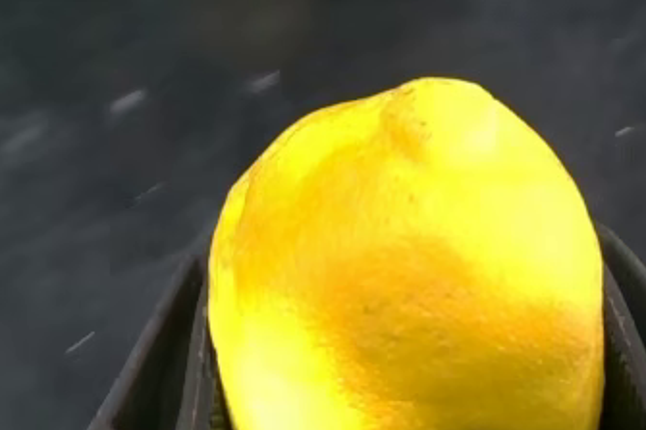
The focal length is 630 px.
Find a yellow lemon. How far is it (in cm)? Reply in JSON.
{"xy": [405, 299], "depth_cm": 7.4}
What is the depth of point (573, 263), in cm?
8.1
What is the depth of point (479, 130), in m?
0.078
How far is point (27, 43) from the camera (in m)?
0.150
